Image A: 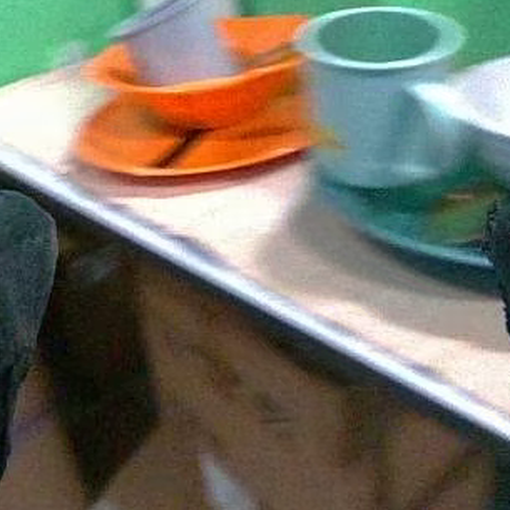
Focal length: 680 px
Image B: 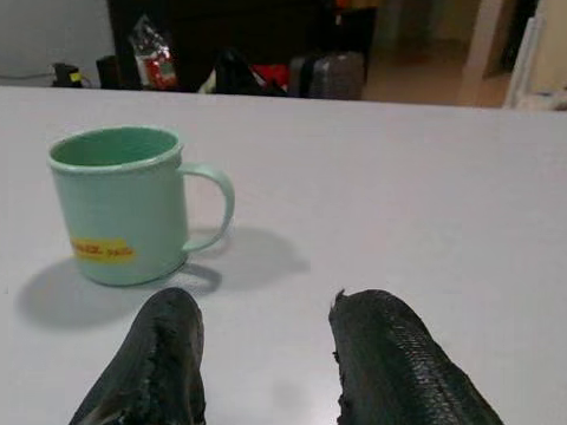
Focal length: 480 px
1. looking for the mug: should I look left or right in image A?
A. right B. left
A.
